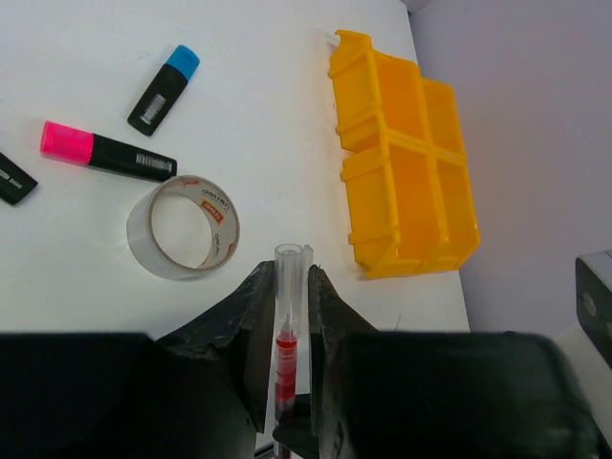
depth of the spot at (297, 175)
Use centimeters. Roughly is fine. Answer in JSON.
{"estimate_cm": 47}
How much distance lies between the blue-capped marker @ (163, 89) and the spot at (493, 243), point to point in centimeters? Roughly is fine. Answer in JSON.
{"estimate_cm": 62}
